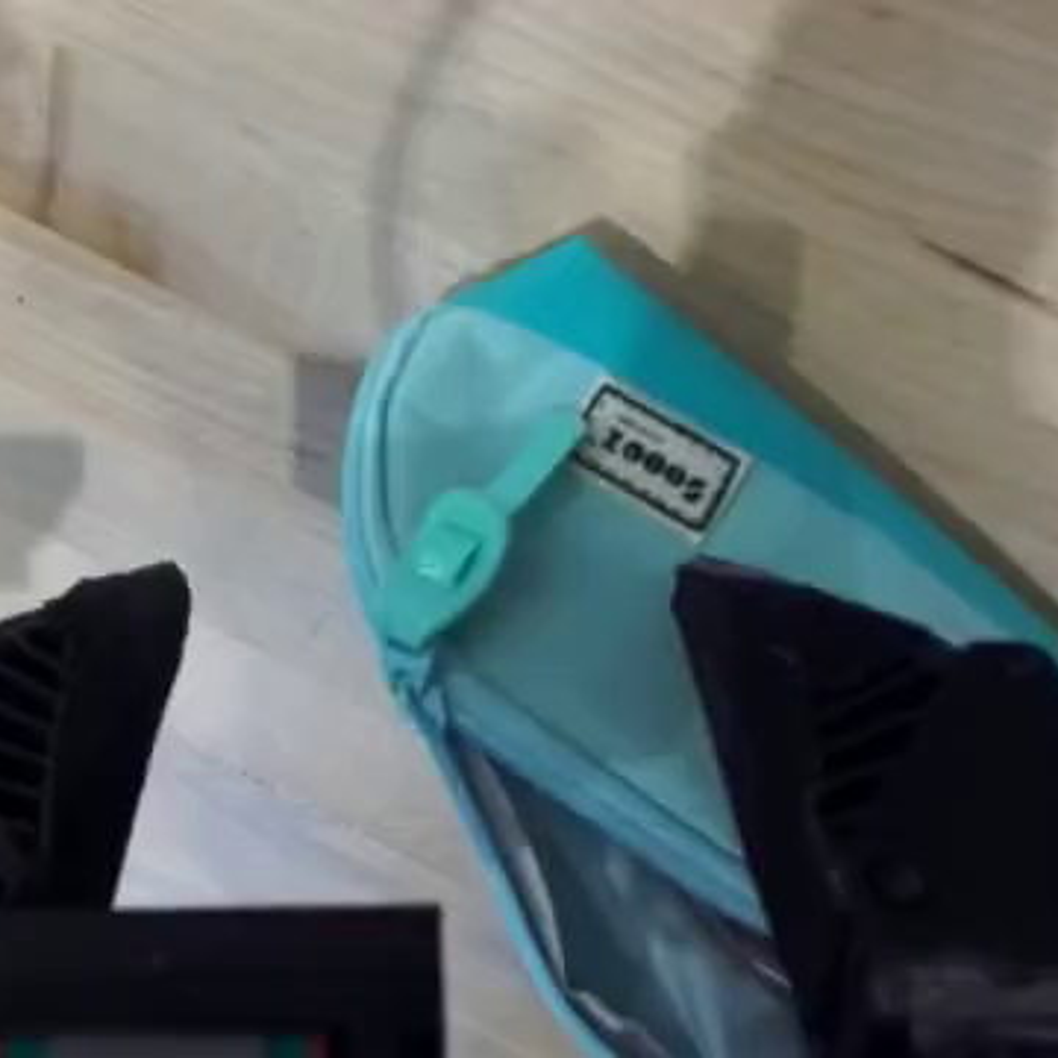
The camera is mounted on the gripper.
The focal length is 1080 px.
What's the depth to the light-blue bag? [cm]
about 20.7cm
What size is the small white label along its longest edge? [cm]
about 3.1cm
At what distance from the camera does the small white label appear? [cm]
about 20.7cm
